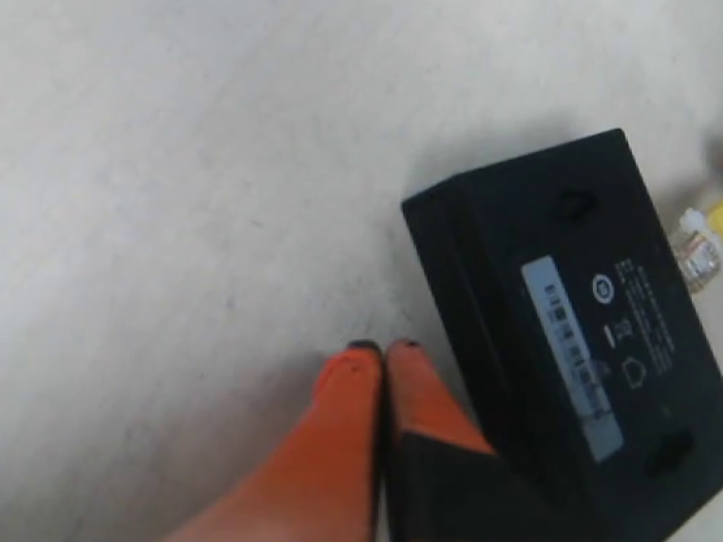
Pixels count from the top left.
L/R of the black network box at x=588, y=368 w.r.t. gripper = right
gripper advance needed to reach the black network box (inches) = 0.3
